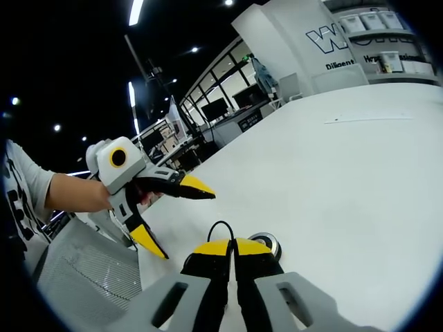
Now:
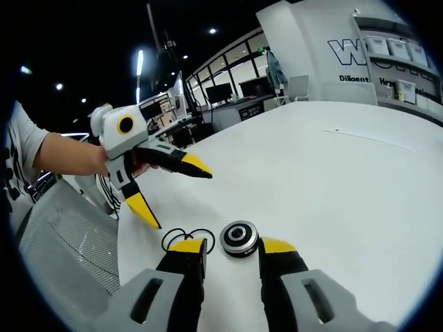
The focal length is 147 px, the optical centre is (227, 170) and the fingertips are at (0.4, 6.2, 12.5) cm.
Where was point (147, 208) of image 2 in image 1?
[151, 239]
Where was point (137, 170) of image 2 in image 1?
[144, 200]
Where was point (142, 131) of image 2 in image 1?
[137, 161]
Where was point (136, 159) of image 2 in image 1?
[140, 189]
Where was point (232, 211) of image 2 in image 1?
[246, 225]
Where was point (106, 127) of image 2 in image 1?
[99, 163]
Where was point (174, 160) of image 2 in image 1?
[171, 185]
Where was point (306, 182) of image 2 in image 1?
[315, 179]
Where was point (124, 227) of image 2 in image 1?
[143, 258]
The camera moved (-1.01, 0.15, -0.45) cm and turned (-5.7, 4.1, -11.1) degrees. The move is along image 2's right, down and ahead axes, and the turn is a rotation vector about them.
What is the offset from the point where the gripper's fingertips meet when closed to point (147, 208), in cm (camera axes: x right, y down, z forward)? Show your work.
Match in image 1: (151, 239)
Lens distortion: too large to triangulate
Estimated depth: about 13.6 cm
Right of the camera: about -8.6 cm
Down from the camera: about 4.1 cm
From the fingertips = (right, down, depth) - fingertips = (-8.6, 4.1, 13.6) - (0.4, 6.2, 12.5) = (-9.0, -2.1, 1.1) cm
Between the fingers? no
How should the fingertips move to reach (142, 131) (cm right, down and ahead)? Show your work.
Match in image 1: (137, 161)
Lens distortion: too large to triangulate
Estimated depth: about 19.3 cm
Right of the camera: about -13.2 cm
Down from the camera: about -6.0 cm
From the fingertips = (right, down, depth) - fingertips = (-13.2, -6.0, 19.3) - (0.4, 6.2, 12.5) = (-13.6, -12.2, 6.8) cm
Between the fingers? no
